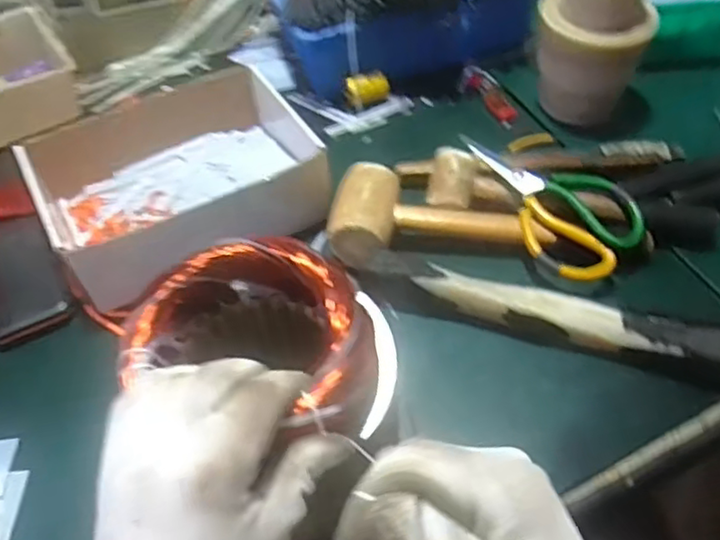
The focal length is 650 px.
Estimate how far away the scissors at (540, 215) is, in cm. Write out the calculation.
Edge pixels: (461, 136), (643, 245)
Actual size across the view: about 19.5 cm
Size in pixels = sqrt((643 - 461)^2 + (245 - 136)^2) = 212 px
Distance = focal length * actual size / size in pixels = 650 * 19.5 / 212 = 59.8 cm
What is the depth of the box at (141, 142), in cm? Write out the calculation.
Edge pixels: (50, 246), (317, 133)
Actual size across the view: about 27.8 cm
Size in pixels = sqrt((317 - 50)^2 + (246 - 133)^2) = 290 px
Distance = focal length * actual size / size in pixels = 650 * 27.8 / 290 = 62.3 cm
